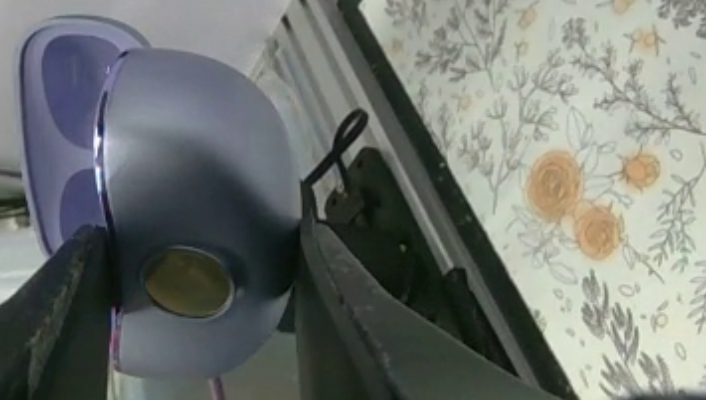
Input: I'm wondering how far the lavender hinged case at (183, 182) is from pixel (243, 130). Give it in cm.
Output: 1.2
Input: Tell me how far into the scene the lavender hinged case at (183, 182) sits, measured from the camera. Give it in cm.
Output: 12.5
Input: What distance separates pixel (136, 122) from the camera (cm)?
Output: 12.3
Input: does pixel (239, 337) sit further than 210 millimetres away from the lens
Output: No
